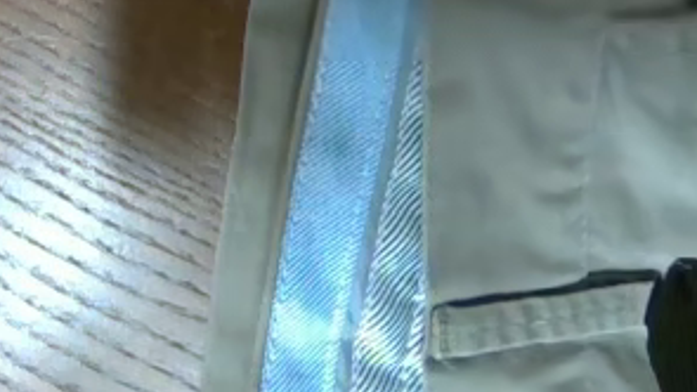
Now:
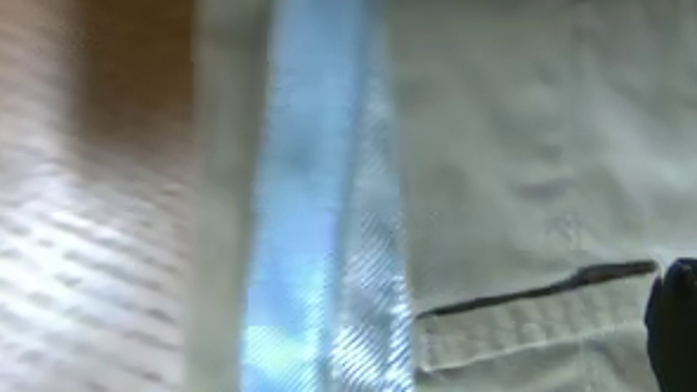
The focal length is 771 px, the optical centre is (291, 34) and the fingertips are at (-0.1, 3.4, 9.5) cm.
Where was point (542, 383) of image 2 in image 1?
[546, 378]
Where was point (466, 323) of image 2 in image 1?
[479, 316]
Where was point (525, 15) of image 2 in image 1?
[562, 32]
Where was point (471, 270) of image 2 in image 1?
[487, 267]
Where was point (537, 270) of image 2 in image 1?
[550, 271]
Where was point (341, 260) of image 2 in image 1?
[370, 246]
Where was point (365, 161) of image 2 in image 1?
[398, 152]
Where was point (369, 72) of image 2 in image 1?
[411, 67]
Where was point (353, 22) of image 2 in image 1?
[398, 20]
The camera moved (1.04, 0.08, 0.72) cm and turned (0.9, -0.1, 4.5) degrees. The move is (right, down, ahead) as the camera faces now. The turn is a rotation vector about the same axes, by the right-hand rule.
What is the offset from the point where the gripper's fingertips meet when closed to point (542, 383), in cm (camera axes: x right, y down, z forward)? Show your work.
In image 1: (546, 378)
Lens distortion: small
Without the rotation = (546, 378) rotated by (-0.9, 0.1, -4.5) degrees = (576, 371)
Parallax in x = 576 - 542 = 34 px
Pixels from centre = 576 - 291 = 285 px
Depth = (focal length * move right - pixels from centre * move ahead) / parallax = (771 * 1.04 - 285 * 0.72) / 34 = (801.84 - 205.2) / 34 = 596.64 / 34 = 17.5 cm
Right of the camera = (x - centre x) * depth / focal length = (542 - 291) * 17.5 / 771 = 5.7 cm
Down from the camera = (y - centre y) * depth / focal length = (383 - 34) * 17.5 / 771 = 7.9 cm
Offset = (right, down, depth) - fingertips = (5.7, 7.9, 17.5) - (-0.1, 3.4, 9.5) = (5.8, 4.5, 8.0) cm
Between the fingers? no
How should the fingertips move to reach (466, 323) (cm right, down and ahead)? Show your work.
In image 1: (479, 316)
Lens distortion: small
Without the rotation = (479, 316) rotated by (-0.9, 0.1, -4.5) degrees = (504, 314)
Parallax in x = 504 - 466 = 38 px
Pixels from centre = 504 - 291 = 213 px
Depth = (focal length * move right - pixels from centre * move ahead) / parallax = (771 * 1.04 - 213 * 0.72) / 38 = (801.84 - 153.36) / 38 = 648.48 / 38 = 17.1 cm
Right of the camera = (x - centre x) * depth / focal length = (466 - 291) * 17.1 / 771 = 3.9 cm
Down from the camera = (y - centre y) * depth / focal length = (323 - 34) * 17.1 / 771 = 6.4 cm
Offset = (right, down, depth) - fingertips = (3.9, 6.4, 17.1) - (-0.1, 3.4, 9.5) = (4.0, 3.0, 7.6) cm
Between the fingers? no
